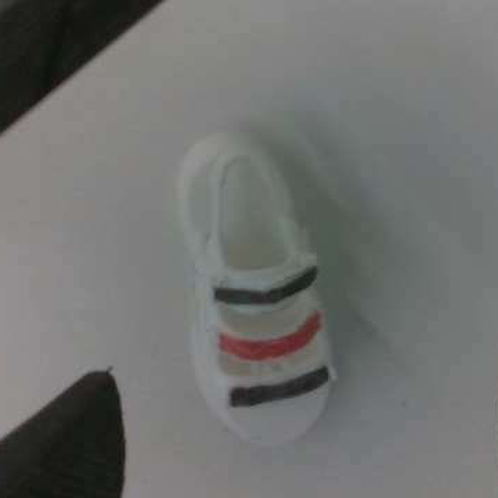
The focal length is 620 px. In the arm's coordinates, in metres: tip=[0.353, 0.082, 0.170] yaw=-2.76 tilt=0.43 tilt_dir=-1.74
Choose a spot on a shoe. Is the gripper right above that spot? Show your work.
Shoe: pixel (256, 311)
Spot straight below the gripper: (231, 319)
Gap right in the image ~ 0.011 m
Gap up in the image ~ 0.003 m
Image right, in the arm's axes = (cos(yaw), sin(yaw)) = (cos(-2.76), sin(-2.76)) = (-0.928, -0.372)
Image up, in the arm's axes = (-sin(yaw), cos(yaw)) = (0.372, -0.928)
Move = gap right * image right + gap up * image up = 0.011 * (-0.928, -0.372) + 0.003 * (0.372, -0.928) = (-0.009, -0.007) m
Goal = tip + move = (0.353, 0.082) + (-0.009, -0.007) = (0.344, 0.075) m
Distance to move = sqrt((-0.009)**2 + (-0.007)**2) = 0.011 m
Lined up (within 0.02 m)? 0.011 < 0.02, so yes
